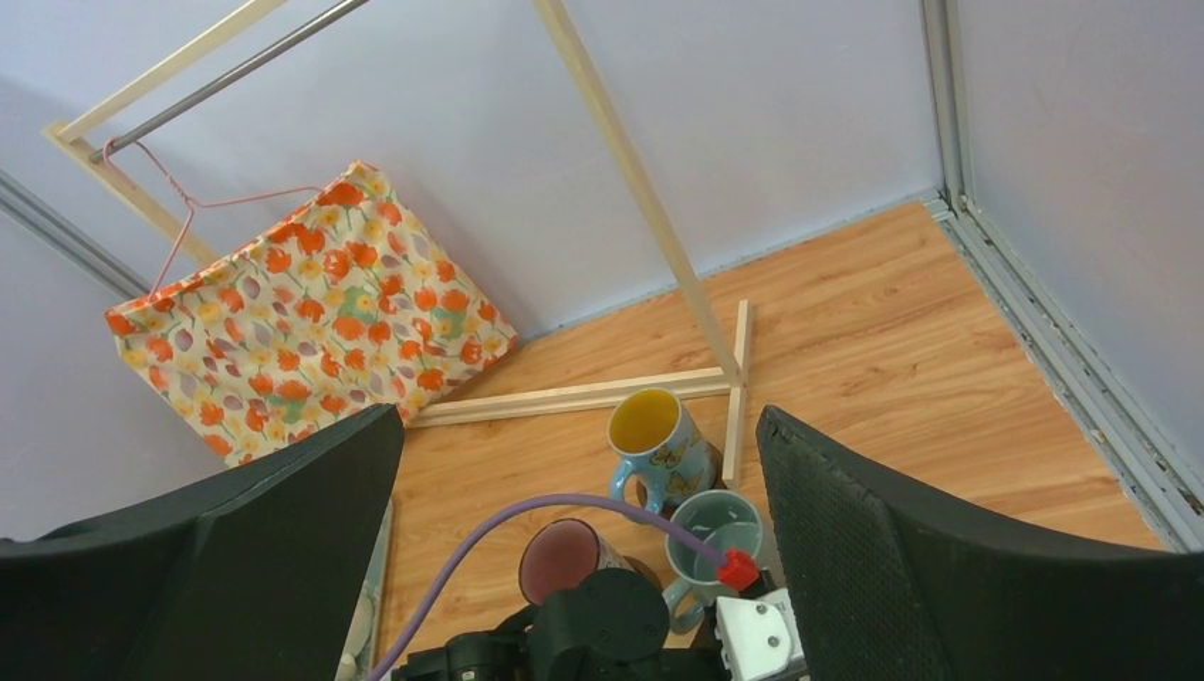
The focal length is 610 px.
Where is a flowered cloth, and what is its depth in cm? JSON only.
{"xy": [332, 322], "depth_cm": 84.6}
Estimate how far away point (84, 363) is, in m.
0.881
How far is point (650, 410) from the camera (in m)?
0.662
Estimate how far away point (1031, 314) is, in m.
0.686
